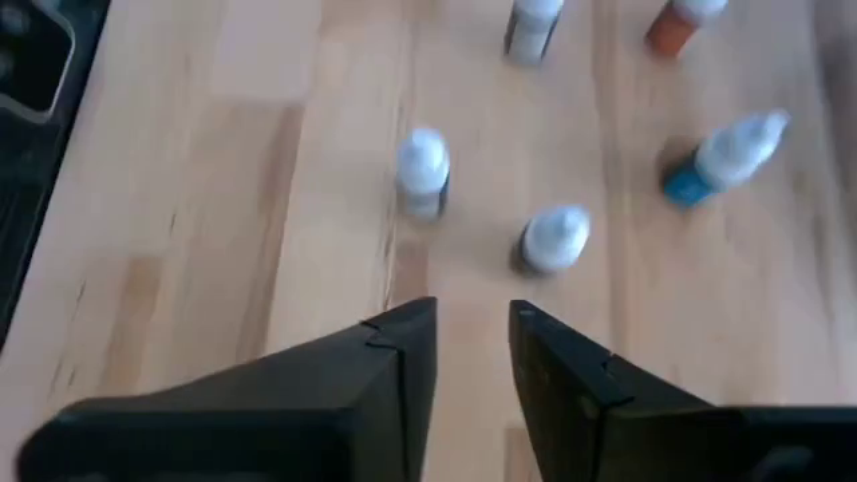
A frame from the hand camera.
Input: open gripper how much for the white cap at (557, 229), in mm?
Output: ~20 millimetres
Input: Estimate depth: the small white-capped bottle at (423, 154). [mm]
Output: ~128 millimetres
